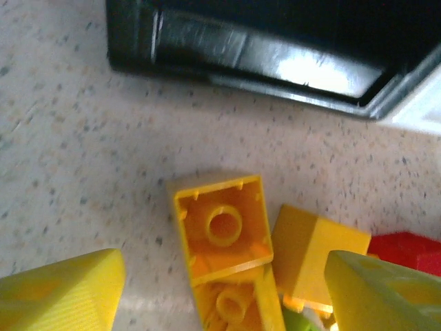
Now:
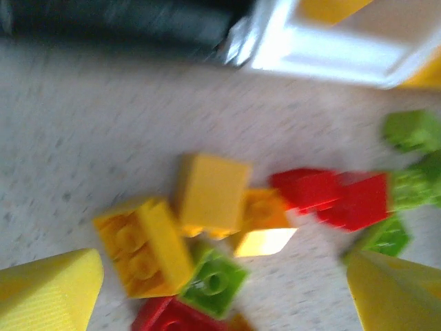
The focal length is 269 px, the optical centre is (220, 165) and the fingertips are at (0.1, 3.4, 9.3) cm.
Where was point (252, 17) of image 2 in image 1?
[406, 75]
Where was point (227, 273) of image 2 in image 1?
out of view
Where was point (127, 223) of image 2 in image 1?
[229, 287]
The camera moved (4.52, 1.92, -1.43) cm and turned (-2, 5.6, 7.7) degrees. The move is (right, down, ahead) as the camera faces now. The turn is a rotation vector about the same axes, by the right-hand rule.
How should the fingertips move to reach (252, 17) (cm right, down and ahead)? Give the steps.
Same point in image 1: (406, 75)
Lens distortion: small
Corrected for the turn = (406, 75) rotated by (2, -5.6, -7.7) degrees = (358, 49)
Parallax in x = 358 - 252 = 106 px
Pixels from centre = 358 - 220 = 138 px
Depth = (focal length * move right - pixels from centre * move ahead) / parallax = (269 * 4.52 - 138 * (-1.43)) / 106 = (1215.88 - (-197.34)) / 106 = 1413.22 / 106 = 13.3 cm
Right of the camera = (x - centre x) * depth / focal length = (252 - 220) * 13.3 / 269 = 1.6 cm
Down from the camera = (y - centre y) * depth / focal length = (17 - 165) * 13.3 / 269 = -7.3 cm
Offset = (right, down, depth) - fingertips = (1.6, -7.3, 13.3) - (0.1, 3.4, 9.3) = (1.5, -10.7, 4.0) cm
Would closing now pinch that exact spot? no
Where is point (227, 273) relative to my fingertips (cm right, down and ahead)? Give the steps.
Same point in image 1: out of view, so can't triangulate
Depth ~ 15.6 cm
Right of the camera = (x - centre x) * depth / focal length = (227 - 220) * 15.6 / 269 = 0.4 cm
Down from the camera = (y - centre y) * depth / focal length = (273 - 165) * 15.6 / 269 = 6.3 cm
Offset = (right, down, depth) - fingertips = (0.4, 6.3, 15.6) - (0.1, 3.4, 9.3) = (0.3, 2.9, 6.3) cm
Would closing now pinch that exact spot? no
